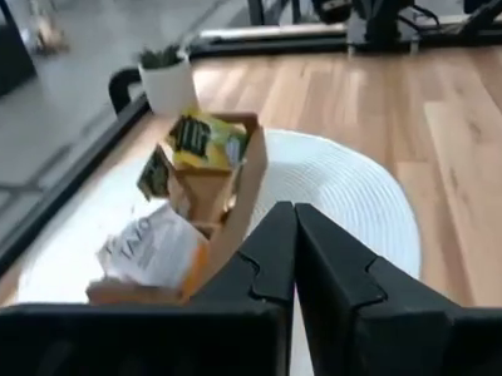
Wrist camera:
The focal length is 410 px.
**Question:** Sideways adjustment for the box at pixel [234, 181]?
[1] 0.04 m to the right [2] 0.04 m to the left
**Answer:** [2] 0.04 m to the left

**Question:** 0.1 m forward along the gripper axis — would that still leave it short of the box at pixel [234, 181]?
[1] No [2] Yes
**Answer:** [2] Yes

